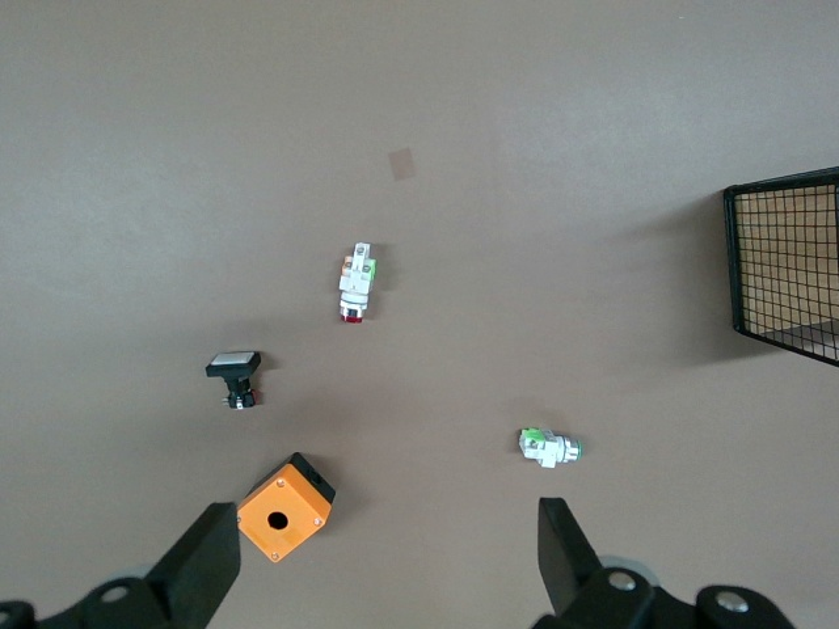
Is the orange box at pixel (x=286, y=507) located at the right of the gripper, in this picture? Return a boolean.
false

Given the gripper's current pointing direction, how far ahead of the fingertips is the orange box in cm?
34.9 centimeters

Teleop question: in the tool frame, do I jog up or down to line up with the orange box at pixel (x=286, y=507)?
down

